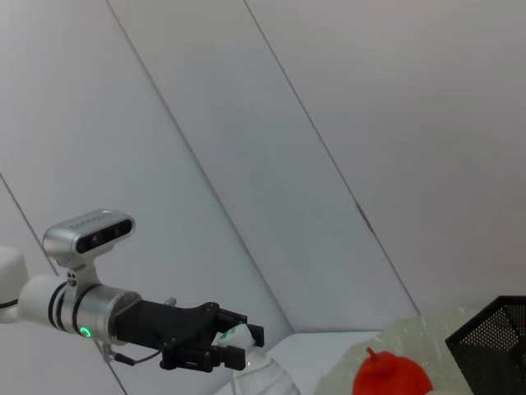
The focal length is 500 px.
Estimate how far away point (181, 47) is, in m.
0.903
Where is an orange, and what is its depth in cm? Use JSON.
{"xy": [391, 378], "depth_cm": 52.5}
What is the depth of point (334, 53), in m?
0.627
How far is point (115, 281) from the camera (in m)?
0.936
